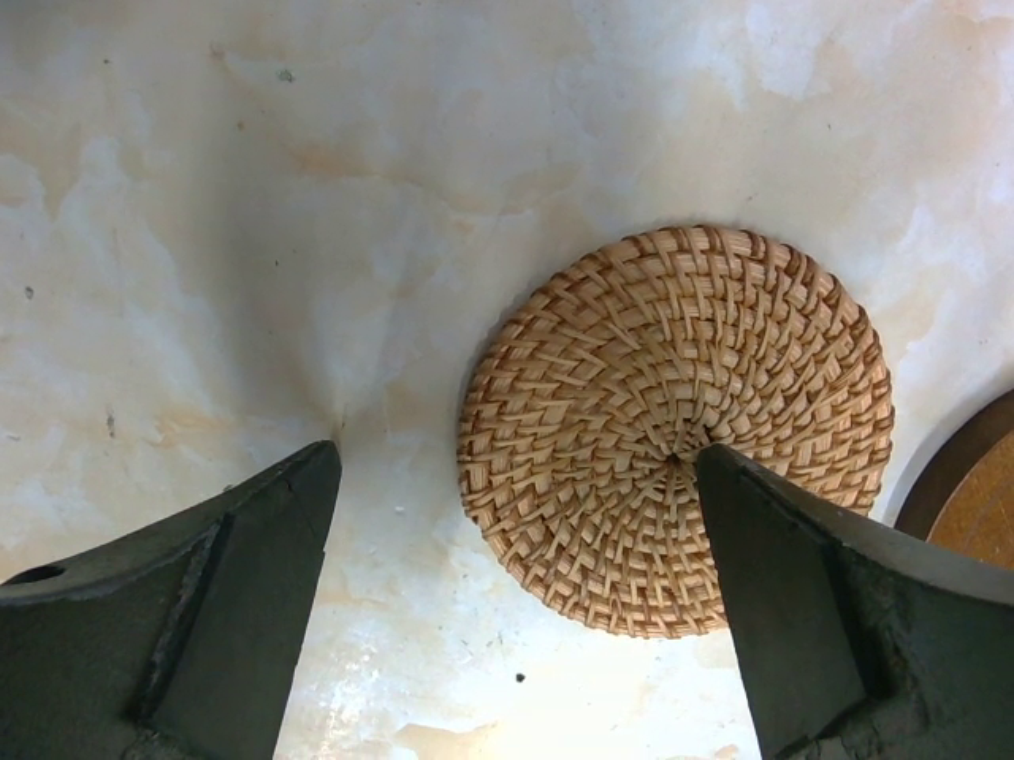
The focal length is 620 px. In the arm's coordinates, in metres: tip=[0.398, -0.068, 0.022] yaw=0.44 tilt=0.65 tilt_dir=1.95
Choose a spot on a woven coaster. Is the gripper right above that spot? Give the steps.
Woven coaster: at (674, 428)
Going straight down, the gripper lands at: (519, 460)
Error right in the image ~ 0.037 m
Error up in the image ~ 0.007 m
Image right, in the arm's axes = (cos(yaw), sin(yaw)) = (cos(0.44), sin(0.44)) = (0.905, 0.426)
Image up, in the arm's axes = (-sin(yaw), cos(yaw)) = (-0.426, 0.905)
Move = error right * image right + error up * image up = 0.037 * (0.905, 0.426) + 0.007 * (-0.426, 0.905) = (0.031, 0.022) m
Goal = tip + move = (0.398, -0.068) + (0.031, 0.022) = (0.429, -0.046) m
Length of the move = sqrt(0.031**2 + 0.022**2) = 0.038 m
Lined up (within 0.02 m)? 0.038 >= 0.02, so no
